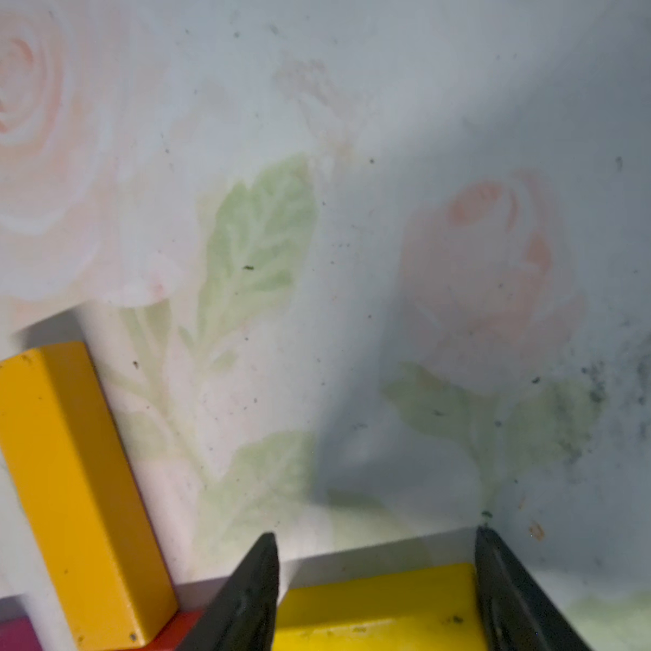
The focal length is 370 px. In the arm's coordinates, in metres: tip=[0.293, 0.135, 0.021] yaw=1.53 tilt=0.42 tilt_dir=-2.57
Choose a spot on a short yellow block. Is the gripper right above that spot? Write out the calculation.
Short yellow block: pixel (377, 600)
Where the gripper would land: (388, 521)
Offset right in the picture ≈ -0.001 m
Offset up in the picture ≈ -0.016 m
Picture right, in the arm's axes = (cos(yaw), sin(yaw)) = (cos(1.53), sin(1.53)) = (0.041, 0.999)
Picture up, in the arm's axes = (-sin(yaw), cos(yaw)) = (-0.999, 0.041)
Move = offset right · picture right + offset up · picture up = -0.001 · (0.041, 0.999) + (-0.016) · (-0.999, 0.041) = (0.016, -0.002) m
Target = tip + move = (0.293, 0.135) + (0.016, -0.002) = (0.309, 0.133) m
Distance to move = √(0.016² + (-0.002)²) = 0.016 m
Lined up (within 0.02 m)? 0.016 < 0.02, so yes
